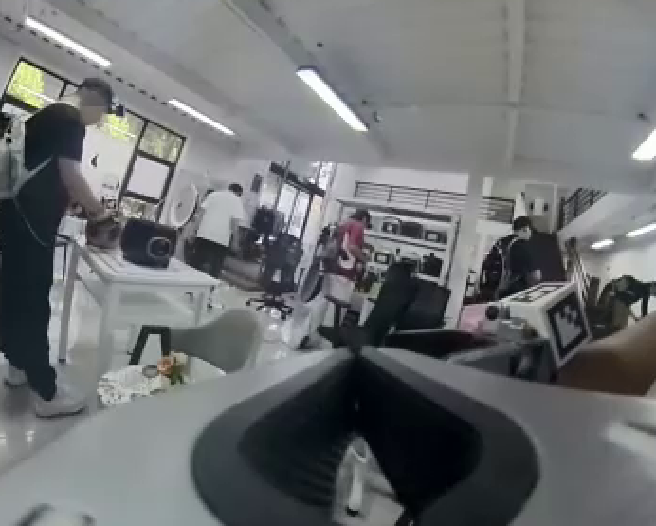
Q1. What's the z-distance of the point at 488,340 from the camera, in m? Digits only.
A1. 0.260

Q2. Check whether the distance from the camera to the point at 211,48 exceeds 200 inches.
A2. No.

